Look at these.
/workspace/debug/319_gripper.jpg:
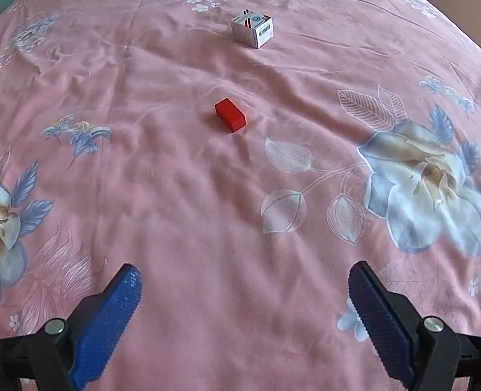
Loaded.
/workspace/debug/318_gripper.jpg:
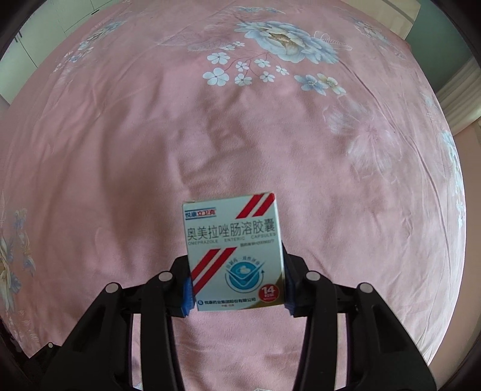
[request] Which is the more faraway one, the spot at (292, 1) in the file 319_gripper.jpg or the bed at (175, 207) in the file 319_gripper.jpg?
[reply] spot at (292, 1) in the file 319_gripper.jpg
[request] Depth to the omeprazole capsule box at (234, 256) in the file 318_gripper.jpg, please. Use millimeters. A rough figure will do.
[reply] 79
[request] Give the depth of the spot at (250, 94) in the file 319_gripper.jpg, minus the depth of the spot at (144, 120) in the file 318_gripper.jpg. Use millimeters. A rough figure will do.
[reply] 199
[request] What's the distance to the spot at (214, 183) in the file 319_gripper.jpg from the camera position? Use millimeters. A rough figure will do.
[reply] 317
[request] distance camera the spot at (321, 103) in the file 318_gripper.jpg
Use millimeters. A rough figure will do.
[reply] 208
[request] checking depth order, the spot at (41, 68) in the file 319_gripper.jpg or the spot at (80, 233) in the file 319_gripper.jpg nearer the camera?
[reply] spot at (80, 233) in the file 319_gripper.jpg
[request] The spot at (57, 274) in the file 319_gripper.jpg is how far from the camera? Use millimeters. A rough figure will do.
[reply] 261
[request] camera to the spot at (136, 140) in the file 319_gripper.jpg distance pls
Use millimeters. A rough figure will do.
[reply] 349
